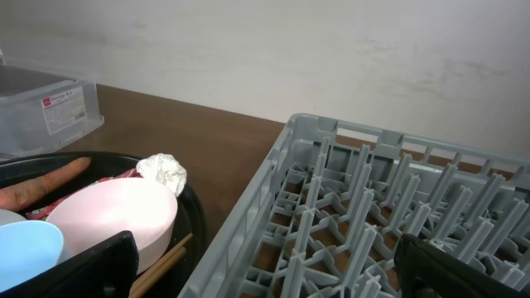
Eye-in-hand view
**Question:** The wooden chopstick at x=151, y=276: lateral and vertical shift needed to align the TCP, in centimetres? Just the number. Use signs: + is right and down.
**Answer:** -10, 14

**Question:** What about the pinkish bowl at x=126, y=204, within 70 cm of the jaw tips? Answer yes or no.
**Answer:** Yes.

**Question:** what's the forward distance to the wooden chopstick at x=151, y=276 from the fingertips along the gripper's pointing direction
I need it in centimetres. Just the number.
**Answer:** 11

